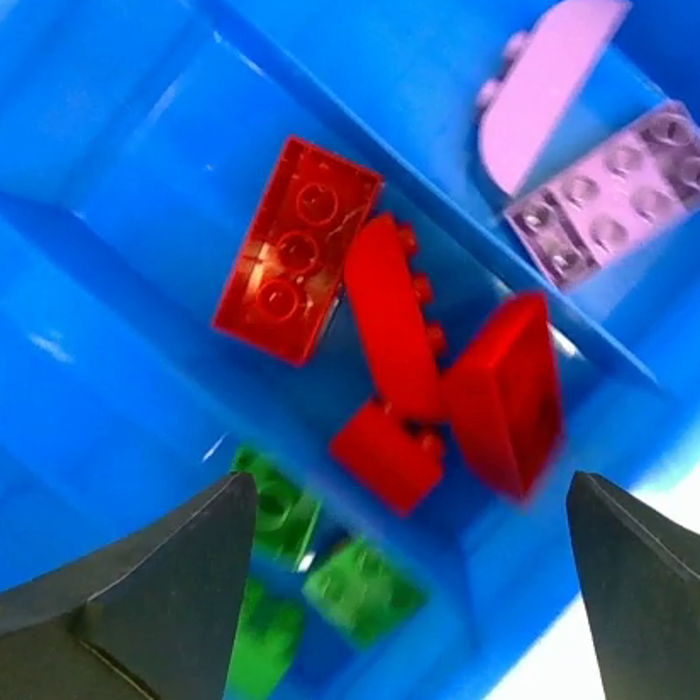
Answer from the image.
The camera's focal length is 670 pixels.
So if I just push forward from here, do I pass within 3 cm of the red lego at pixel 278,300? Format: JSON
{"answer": false}
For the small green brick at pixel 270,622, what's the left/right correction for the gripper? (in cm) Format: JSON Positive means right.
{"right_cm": -4.9}
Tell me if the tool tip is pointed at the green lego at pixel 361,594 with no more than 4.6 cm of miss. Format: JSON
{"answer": false}
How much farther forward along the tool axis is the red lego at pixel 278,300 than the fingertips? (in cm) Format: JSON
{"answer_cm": 7.7}
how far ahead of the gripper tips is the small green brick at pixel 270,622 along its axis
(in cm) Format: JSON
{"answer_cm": 0.6}
